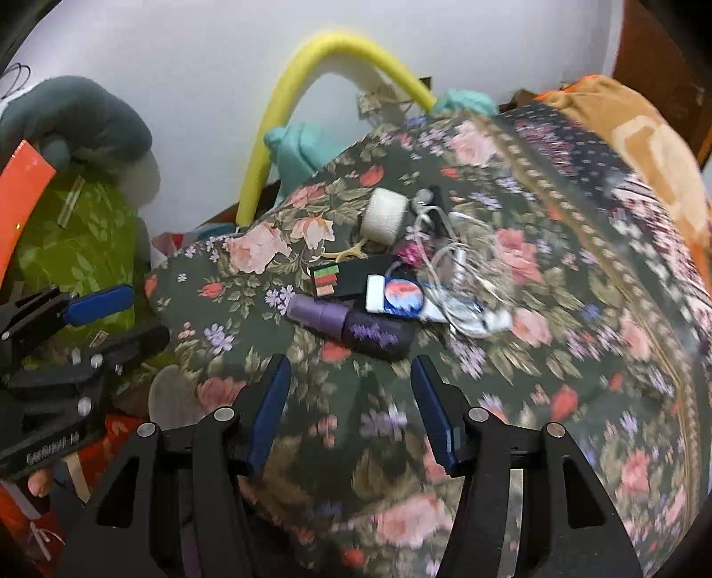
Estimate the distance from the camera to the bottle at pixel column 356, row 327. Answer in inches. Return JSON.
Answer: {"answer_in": 6.5}
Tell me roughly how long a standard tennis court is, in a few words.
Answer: About 24 metres (78 feet)
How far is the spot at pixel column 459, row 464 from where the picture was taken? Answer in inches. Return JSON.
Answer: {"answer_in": 2.4}
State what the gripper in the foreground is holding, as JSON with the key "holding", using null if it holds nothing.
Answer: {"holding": null}
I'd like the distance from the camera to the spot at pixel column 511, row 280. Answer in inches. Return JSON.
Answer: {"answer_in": 7.8}
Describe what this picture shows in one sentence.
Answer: A gripper's open jaws point towards a small pile of items, including a purple-capped dark bottle, a white roll and a tangled white cable, on dark flowered fabric, with a yellow curved tube and a pale wall behind.
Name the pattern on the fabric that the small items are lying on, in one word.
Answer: Floral
